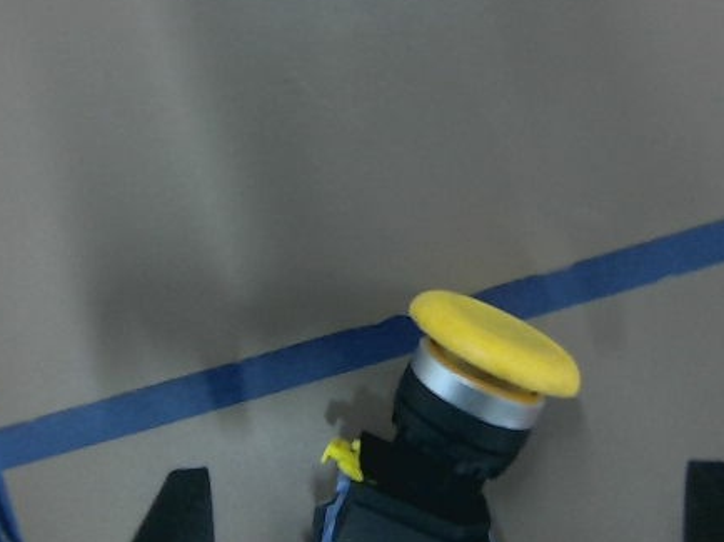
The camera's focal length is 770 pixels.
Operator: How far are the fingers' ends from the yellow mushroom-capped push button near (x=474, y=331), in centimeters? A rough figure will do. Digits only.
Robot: 3
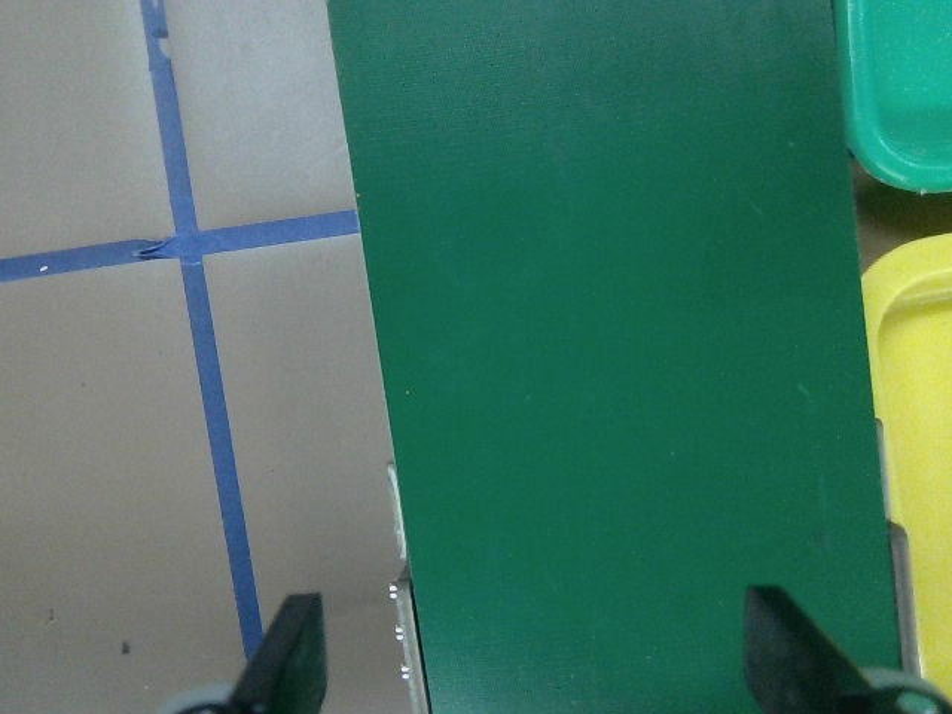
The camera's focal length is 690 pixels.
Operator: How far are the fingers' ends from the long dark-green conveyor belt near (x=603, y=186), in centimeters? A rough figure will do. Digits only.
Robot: 12
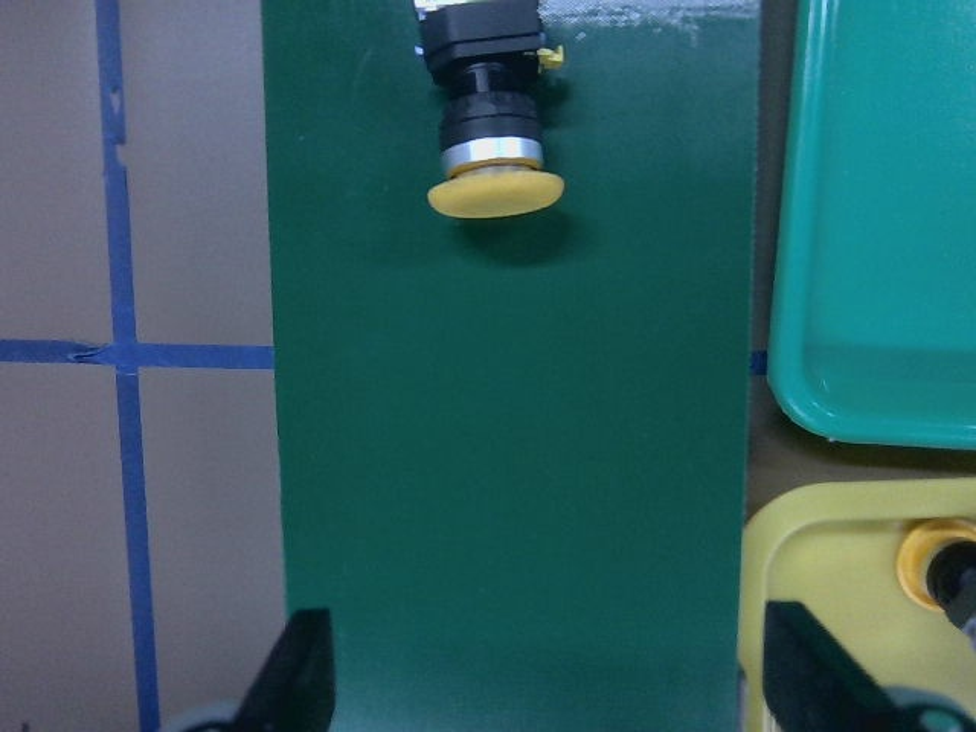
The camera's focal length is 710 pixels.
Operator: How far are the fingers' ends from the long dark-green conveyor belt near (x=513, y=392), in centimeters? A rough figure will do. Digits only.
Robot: 8
